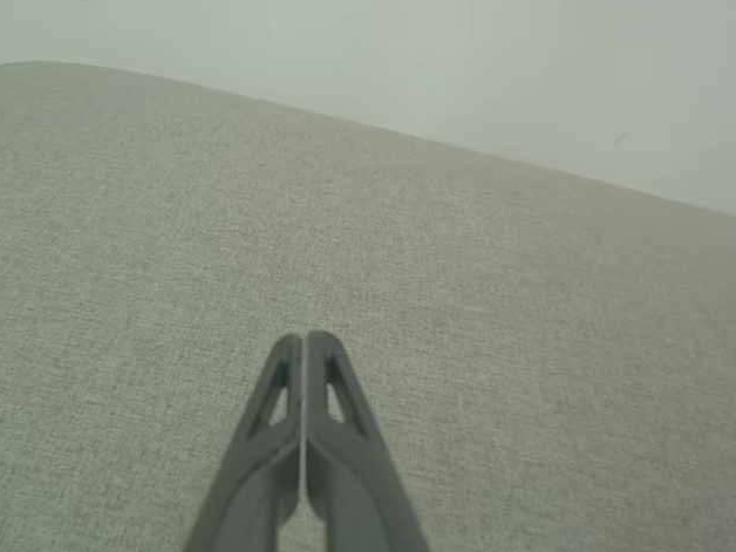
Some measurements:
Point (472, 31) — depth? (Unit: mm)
595 mm

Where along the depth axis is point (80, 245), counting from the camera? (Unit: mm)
240 mm

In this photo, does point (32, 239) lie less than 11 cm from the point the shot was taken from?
No

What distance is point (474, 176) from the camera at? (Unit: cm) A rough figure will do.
40 cm

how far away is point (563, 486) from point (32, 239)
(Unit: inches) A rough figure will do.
9 in

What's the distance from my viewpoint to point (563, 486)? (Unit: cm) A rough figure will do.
20 cm

